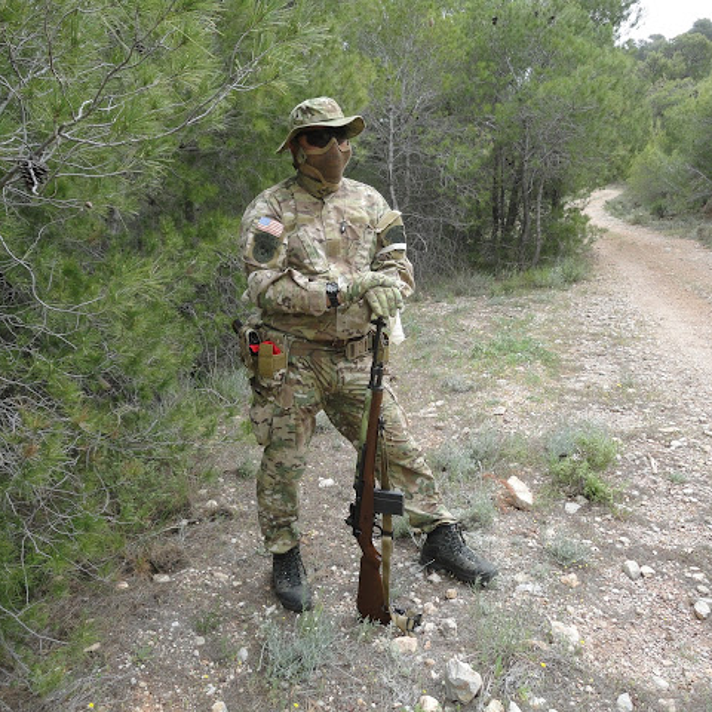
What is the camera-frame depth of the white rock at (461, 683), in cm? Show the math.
Opposite edges: (462, 660), (462, 704)
Physical span across the view ≈ 15.9 cm
Span in pixels = 704 - 660 = 44 px
Focal length ≈ 580 px
Depth = focal length × physical span / span in pixels = 580 × 15.9 / 44 = 209.6 cm
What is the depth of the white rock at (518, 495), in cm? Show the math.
Opposite edges: (509, 476), (529, 510)
Physical span across the view ≈ 24.2 cm
Span in pixels = √((529 - 509)² + (510 - 476)²) = 39 px
Depth = focal length × physical span / span in pixels = 580 × 24.2 / 39 = 359.9 cm
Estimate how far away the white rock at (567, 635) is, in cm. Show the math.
Opposite edges: (551, 635), (580, 635)
Physical span across the view ≈ 12.3 cm
Span in pixels = 580 - 551 = 29 px
Depth = focal length × physical span / span in pixels = 580 × 12.3 / 29 = 246.0 cm
